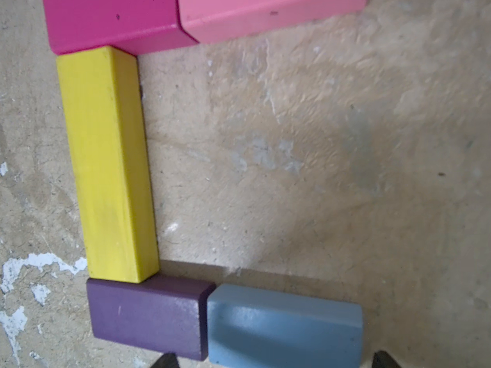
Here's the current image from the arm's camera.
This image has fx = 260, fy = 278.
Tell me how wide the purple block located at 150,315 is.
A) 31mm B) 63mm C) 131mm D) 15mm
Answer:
A)
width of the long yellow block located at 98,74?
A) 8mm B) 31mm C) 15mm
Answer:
B)
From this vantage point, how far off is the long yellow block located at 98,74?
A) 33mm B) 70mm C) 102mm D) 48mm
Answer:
C)
